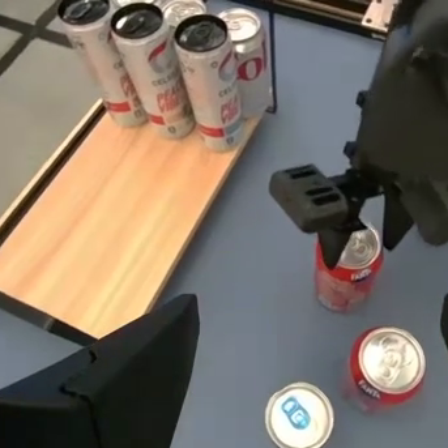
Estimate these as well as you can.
To measure how far the red can at (342, 282) is from the gripper, holding the tape's zero end at the red can at (342, 282), which way would the tape run as seen from the camera, right or left?
left
If you read the photo like a line of English text, does the red can at (342, 282) come before or after the middle?
after
In top-left-origin pixel coordinates, is the y of the silver can at (298, 409) minus the y of the red can at (342, 282) positive or negative?
positive
In a Cartesian frame with y pointing up over the image, would subtracting the y of the silver can at (298, 409) from the y of the red can at (342, 282) give a positive or negative number?
positive
